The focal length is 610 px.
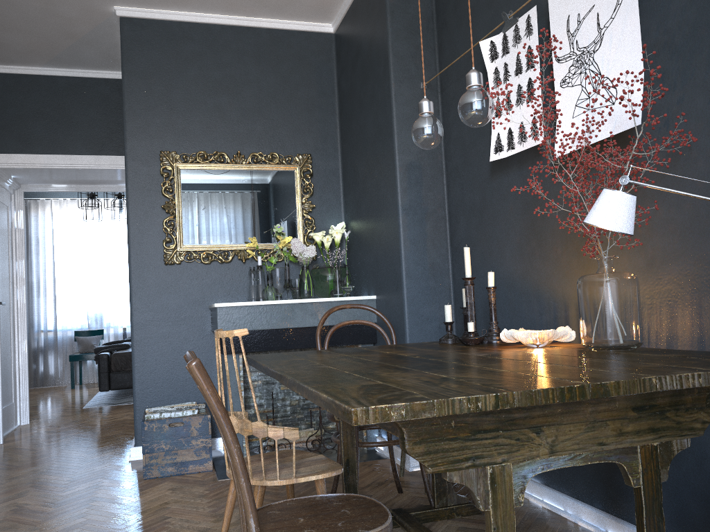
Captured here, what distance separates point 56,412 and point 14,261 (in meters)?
1.68

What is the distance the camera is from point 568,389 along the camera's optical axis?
3.86 feet

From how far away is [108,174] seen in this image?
5.55 metres

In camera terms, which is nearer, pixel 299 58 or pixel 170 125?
pixel 170 125

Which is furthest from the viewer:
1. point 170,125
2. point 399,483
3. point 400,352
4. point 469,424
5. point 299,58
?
point 299,58

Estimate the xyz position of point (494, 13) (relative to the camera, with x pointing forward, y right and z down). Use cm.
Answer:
(295, 67, -126)

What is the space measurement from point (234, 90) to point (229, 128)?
28cm

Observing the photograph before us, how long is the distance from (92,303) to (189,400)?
5.86m

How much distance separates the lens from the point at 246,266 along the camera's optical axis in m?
4.27

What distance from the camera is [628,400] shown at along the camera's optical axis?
1.42 metres

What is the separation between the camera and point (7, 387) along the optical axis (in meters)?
5.32

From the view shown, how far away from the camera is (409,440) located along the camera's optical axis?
126 centimetres

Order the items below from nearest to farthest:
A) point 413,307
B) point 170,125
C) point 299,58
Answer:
point 413,307 → point 170,125 → point 299,58

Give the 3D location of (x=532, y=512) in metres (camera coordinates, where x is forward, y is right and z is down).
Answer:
(2.57, 0.74, 0.99)

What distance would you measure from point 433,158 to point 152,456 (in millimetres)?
2322

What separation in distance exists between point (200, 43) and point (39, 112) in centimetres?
169

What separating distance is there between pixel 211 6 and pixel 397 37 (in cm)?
147

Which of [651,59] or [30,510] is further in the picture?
[30,510]

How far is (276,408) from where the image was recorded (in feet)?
13.8

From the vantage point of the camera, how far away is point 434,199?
11.5ft

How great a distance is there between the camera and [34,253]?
907cm

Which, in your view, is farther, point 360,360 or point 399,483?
point 399,483

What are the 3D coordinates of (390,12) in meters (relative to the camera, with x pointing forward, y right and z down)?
(3.51, 0.20, -1.50)
